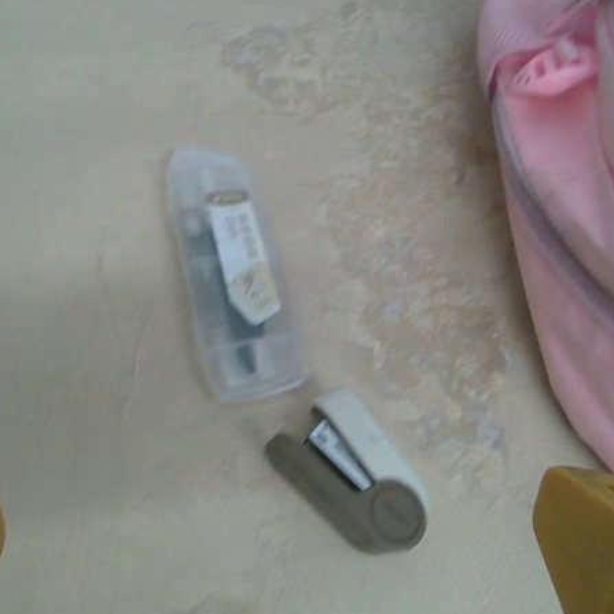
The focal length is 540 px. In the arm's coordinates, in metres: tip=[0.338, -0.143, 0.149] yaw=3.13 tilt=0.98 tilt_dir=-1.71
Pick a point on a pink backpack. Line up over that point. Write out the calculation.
Pink backpack: pixel (591, 65)
Where the gripper would land: (208, 560)
Offset right in the picture ≈ 0.161 m
Offset up in the picture ≈ 0.205 m
Picture right, in the arm's axes = (cos(yaw), sin(yaw)) = (cos(3.13), sin(3.13)) = (-1.000, 0.012)
Picture up, in the arm's axes = (-sin(yaw), cos(yaw)) = (-0.012, -1.000)
Move = offset right × picture right + offset up × picture up = 0.161 × (-1.000, 0.012) + 0.205 × (-0.012, -1.000) = (-0.163, -0.203) m
Target = tip + move = (0.338, -0.143) + (-0.163, -0.203) = (0.175, -0.346) m
Distance to move = √((-0.163)² + (-0.203)²) = 0.260 m
Lined up before the move (within 0.02 m)? 0.260 ≥ 0.02, so no
